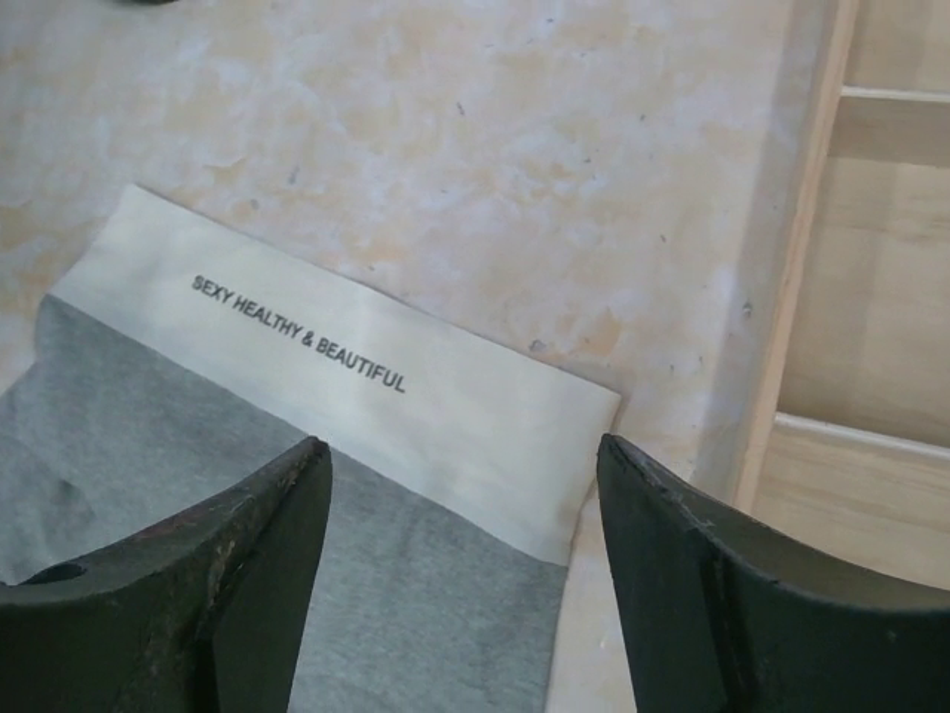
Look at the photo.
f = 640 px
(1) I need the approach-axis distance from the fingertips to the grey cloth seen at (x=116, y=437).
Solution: About 10.5 cm.
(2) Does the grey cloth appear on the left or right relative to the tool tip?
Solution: Left.
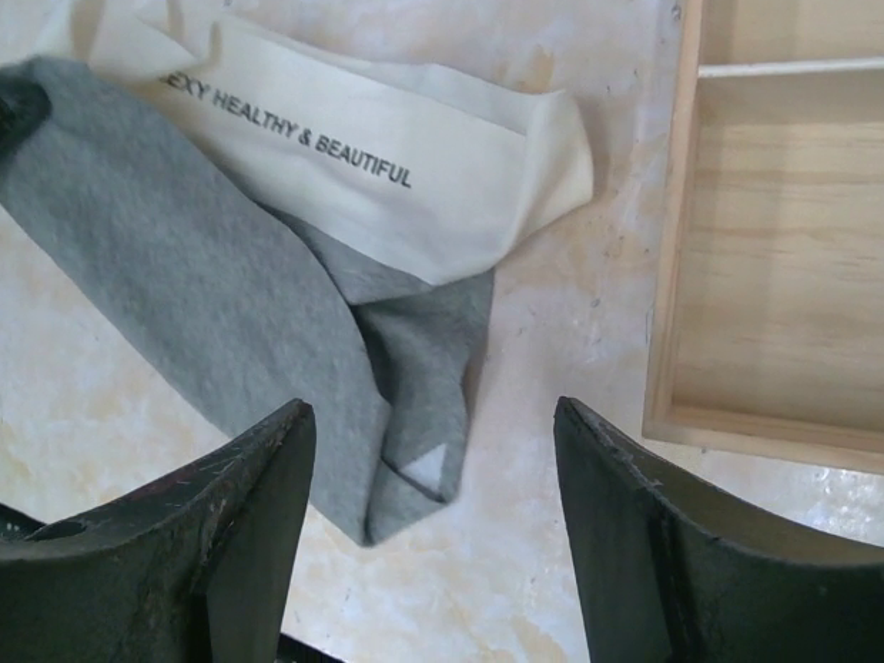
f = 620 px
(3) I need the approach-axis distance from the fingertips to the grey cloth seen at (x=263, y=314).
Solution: About 9.7 cm.
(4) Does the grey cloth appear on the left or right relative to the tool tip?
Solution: Left.
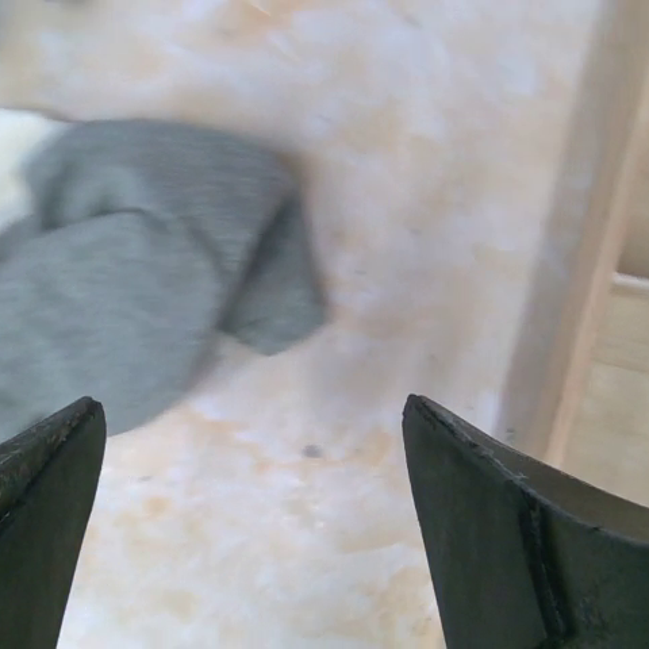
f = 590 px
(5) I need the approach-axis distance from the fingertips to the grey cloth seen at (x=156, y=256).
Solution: About 9.6 cm.
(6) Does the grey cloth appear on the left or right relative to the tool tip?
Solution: Left.
